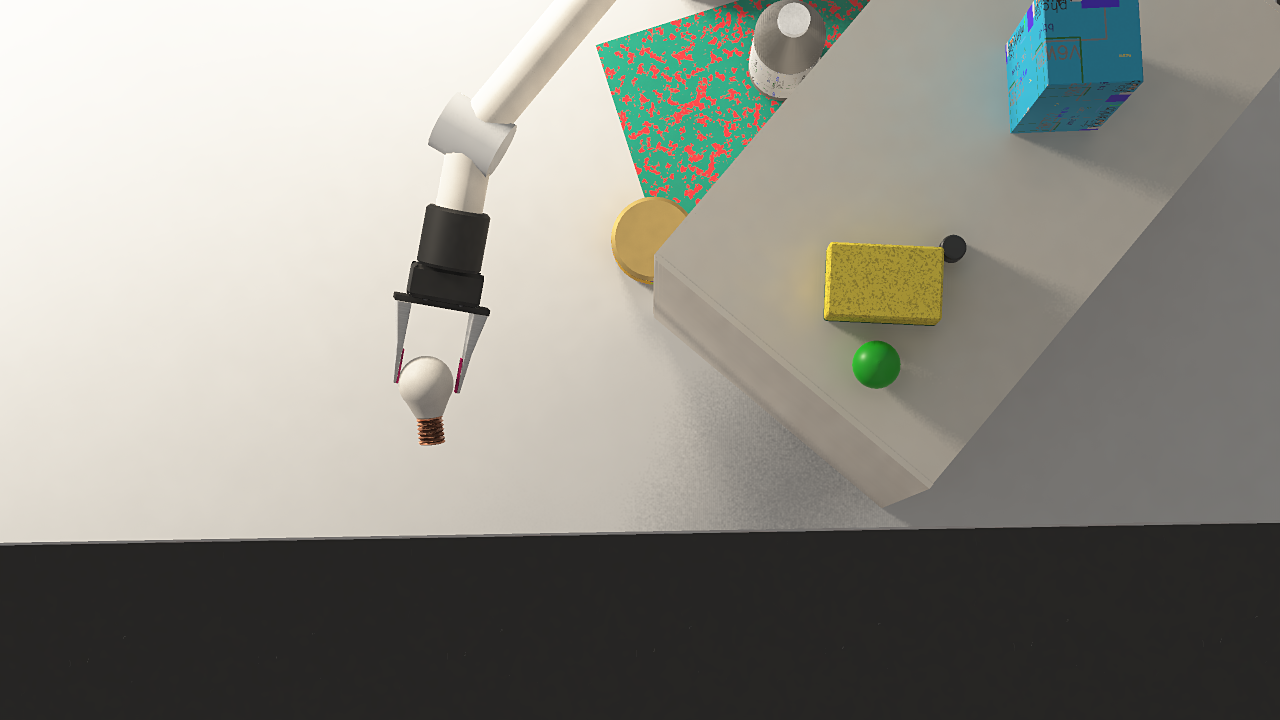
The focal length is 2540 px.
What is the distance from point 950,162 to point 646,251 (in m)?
0.472

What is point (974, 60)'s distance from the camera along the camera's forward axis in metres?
2.133

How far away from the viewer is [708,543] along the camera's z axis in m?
3.358

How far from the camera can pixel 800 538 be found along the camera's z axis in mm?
3358

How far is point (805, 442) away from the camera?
8.264 feet

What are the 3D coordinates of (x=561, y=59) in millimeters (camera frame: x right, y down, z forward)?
(-72, -277, 2338)

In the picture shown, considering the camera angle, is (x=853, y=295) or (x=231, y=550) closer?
(x=853, y=295)

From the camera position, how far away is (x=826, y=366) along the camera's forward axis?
210.9cm

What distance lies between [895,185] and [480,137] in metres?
0.422

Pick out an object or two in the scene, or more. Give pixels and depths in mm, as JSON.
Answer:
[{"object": "can", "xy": [643, 235], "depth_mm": 2519}, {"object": "box", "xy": [1072, 64], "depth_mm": 1929}]

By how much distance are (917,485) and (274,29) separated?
2.850 feet

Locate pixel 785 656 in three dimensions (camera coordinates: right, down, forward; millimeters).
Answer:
(192, 391, 3344)

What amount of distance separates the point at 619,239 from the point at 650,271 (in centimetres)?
4.4

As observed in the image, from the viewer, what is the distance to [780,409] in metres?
2.421

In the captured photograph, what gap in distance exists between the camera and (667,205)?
2522 mm

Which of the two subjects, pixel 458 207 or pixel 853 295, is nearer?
pixel 853 295

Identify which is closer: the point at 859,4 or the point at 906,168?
the point at 906,168

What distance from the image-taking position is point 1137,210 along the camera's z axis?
212.0cm
